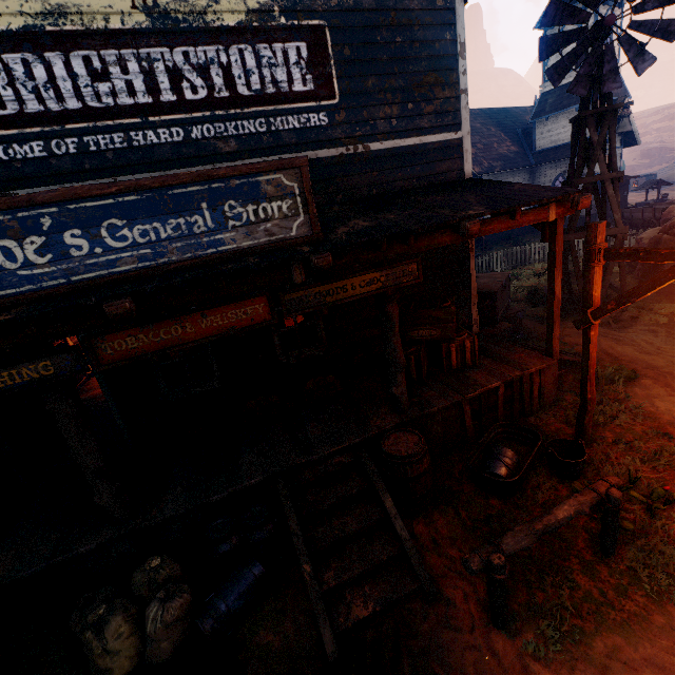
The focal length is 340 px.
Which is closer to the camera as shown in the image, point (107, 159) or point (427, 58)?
point (107, 159)

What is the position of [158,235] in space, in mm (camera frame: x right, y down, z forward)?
(-1776, -1011, 3354)

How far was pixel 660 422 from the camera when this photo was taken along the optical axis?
549 centimetres

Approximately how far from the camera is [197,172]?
10.9 feet

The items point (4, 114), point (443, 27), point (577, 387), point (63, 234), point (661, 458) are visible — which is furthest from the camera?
point (577, 387)

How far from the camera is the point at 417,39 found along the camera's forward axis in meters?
5.64

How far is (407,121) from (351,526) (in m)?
6.46

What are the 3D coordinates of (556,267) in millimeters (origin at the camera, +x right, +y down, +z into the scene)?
(3584, -1149, 5527)

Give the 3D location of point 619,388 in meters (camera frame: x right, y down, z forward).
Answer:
(5.20, 0.94, 6.22)

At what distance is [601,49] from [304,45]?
750cm

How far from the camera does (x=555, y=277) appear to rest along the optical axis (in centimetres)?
559

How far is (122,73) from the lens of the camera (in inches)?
175

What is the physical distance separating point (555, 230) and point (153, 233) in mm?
5692

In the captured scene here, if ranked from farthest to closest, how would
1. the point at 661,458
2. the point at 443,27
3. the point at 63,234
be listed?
1. the point at 443,27
2. the point at 661,458
3. the point at 63,234

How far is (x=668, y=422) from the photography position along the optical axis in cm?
546

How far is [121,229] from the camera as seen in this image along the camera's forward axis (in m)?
3.23

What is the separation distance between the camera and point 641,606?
329 centimetres

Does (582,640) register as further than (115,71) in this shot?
No

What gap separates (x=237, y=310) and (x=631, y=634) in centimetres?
493

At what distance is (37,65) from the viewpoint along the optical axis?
416 cm

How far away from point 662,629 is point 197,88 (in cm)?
813

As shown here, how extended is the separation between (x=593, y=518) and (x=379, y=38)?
7.44 m

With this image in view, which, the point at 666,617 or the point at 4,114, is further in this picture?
the point at 4,114
